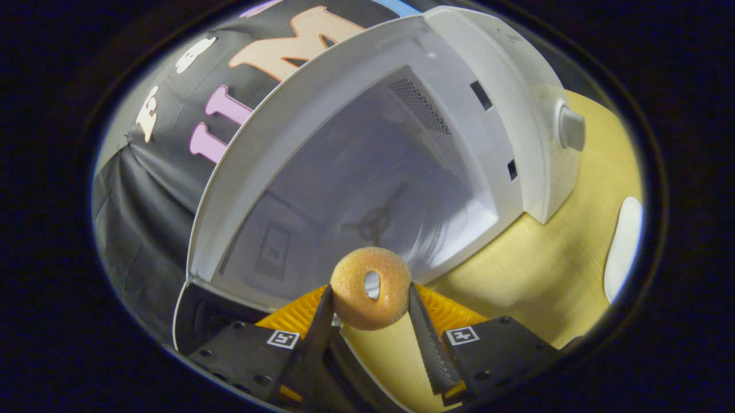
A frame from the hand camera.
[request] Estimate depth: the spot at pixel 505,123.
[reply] Roughly 90mm
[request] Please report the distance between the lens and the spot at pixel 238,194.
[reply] Roughly 89mm
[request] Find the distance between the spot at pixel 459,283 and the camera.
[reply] Roughly 191mm
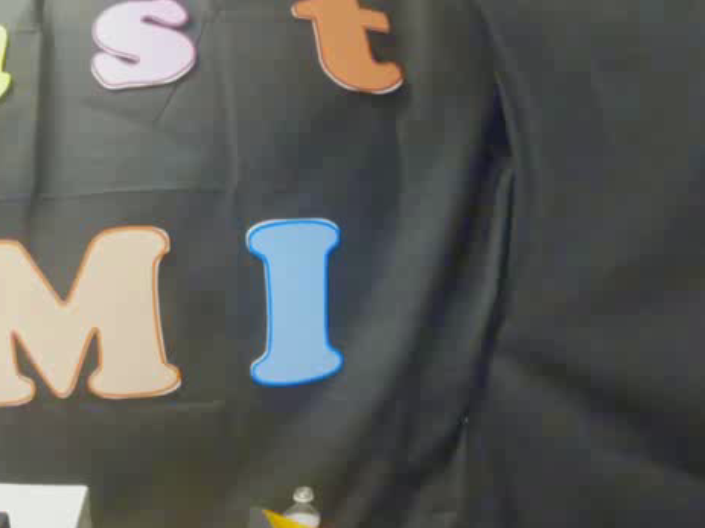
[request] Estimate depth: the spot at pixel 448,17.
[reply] Roughly 995mm
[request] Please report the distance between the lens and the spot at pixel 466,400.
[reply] Roughly 894mm
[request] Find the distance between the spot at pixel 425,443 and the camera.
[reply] Roughly 874mm
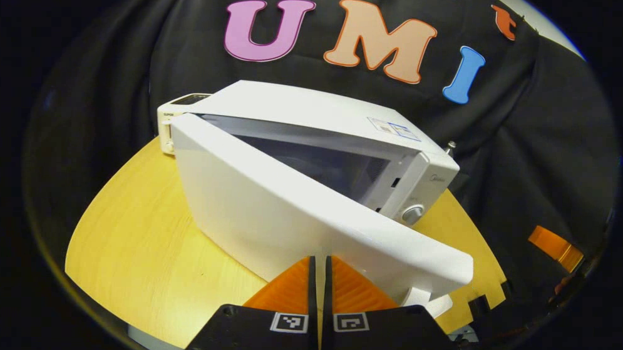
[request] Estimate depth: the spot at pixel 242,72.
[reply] Roughly 583mm
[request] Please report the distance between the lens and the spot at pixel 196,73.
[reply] Roughly 552mm
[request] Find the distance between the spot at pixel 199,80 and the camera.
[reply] Roughly 574mm
